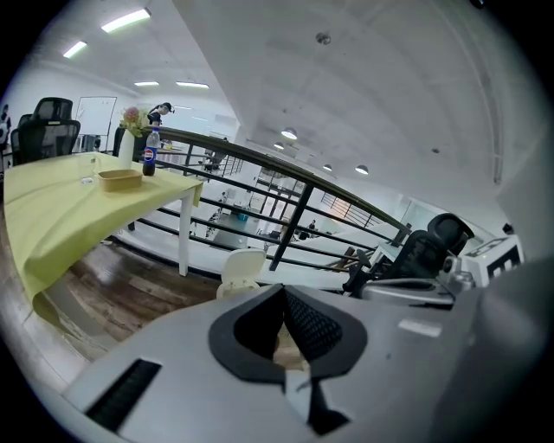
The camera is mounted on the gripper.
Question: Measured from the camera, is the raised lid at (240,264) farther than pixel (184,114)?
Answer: Nope

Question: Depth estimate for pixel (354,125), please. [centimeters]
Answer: 328.4

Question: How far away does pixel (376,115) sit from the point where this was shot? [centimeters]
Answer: 248.6

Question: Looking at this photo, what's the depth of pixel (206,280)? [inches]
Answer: 36.3

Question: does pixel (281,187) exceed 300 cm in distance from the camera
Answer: Yep

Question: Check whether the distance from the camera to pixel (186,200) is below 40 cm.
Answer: Nope

